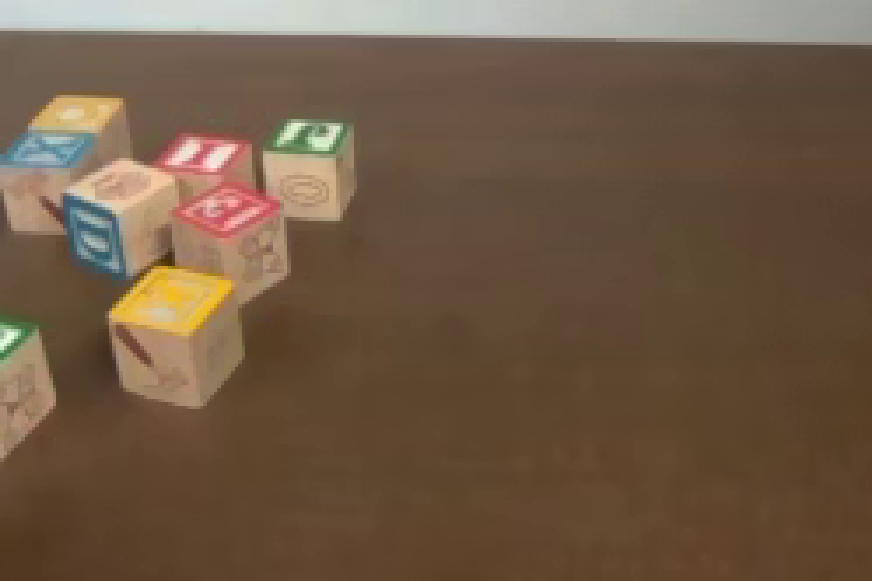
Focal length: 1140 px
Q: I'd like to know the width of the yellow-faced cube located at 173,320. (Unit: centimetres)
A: About 4 centimetres.
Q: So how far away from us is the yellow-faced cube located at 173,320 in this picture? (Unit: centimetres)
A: About 35 centimetres.
